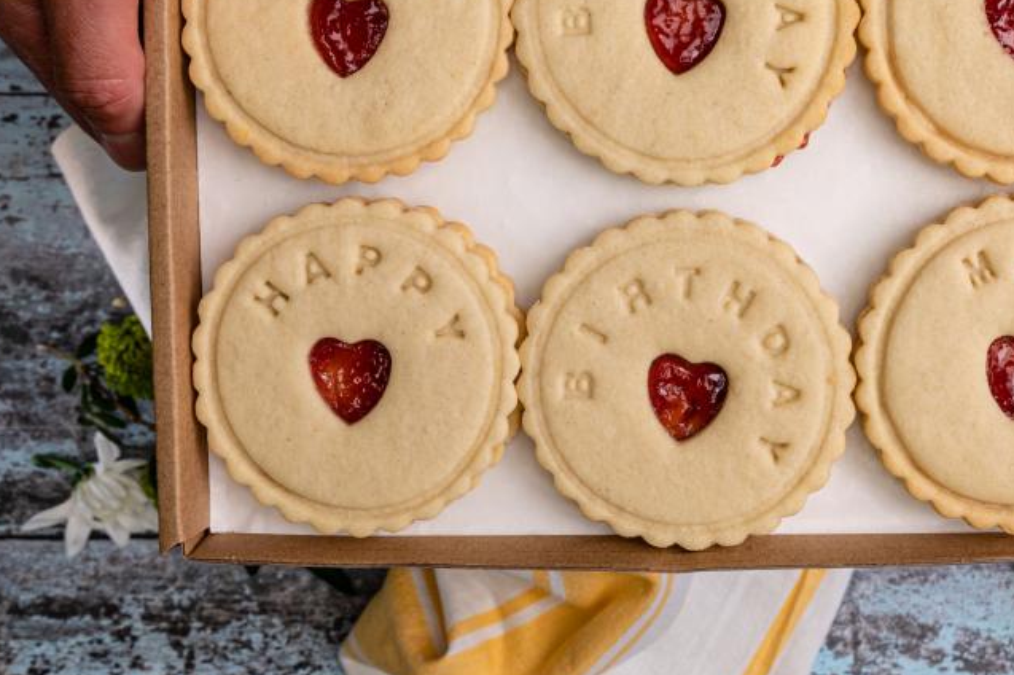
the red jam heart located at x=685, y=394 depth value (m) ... 0.352
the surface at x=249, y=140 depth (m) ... 0.351
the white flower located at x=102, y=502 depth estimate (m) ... 0.409
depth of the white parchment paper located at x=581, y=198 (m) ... 0.361
